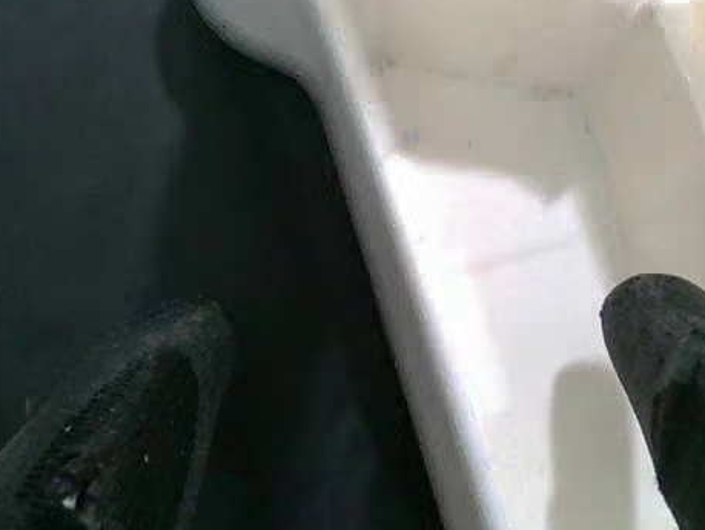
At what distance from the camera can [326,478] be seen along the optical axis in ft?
0.416

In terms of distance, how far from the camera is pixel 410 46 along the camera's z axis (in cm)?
13.7

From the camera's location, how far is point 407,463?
13.2 cm

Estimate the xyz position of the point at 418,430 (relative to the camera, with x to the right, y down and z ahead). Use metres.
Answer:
(0.014, 0.035, 0.133)

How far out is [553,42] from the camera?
13.8 cm

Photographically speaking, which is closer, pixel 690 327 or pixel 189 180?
pixel 690 327

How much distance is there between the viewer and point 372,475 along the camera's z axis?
129 millimetres

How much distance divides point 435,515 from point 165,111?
10.8 cm

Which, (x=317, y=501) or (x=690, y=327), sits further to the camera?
(x=317, y=501)

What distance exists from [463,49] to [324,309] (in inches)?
2.62

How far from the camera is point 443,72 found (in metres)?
0.143

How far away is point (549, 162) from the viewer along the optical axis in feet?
0.472

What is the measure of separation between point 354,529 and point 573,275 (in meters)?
0.071

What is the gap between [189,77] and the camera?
14.9cm

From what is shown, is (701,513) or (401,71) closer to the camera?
(701,513)

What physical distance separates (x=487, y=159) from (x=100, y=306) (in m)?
0.090

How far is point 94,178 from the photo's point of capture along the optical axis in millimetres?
140

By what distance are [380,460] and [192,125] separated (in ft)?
0.283

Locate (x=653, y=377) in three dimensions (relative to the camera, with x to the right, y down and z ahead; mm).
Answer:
(41, 15, 84)

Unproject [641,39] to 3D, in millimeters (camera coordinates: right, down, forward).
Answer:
(65, -51, 136)

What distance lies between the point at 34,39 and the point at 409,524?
0.138 metres
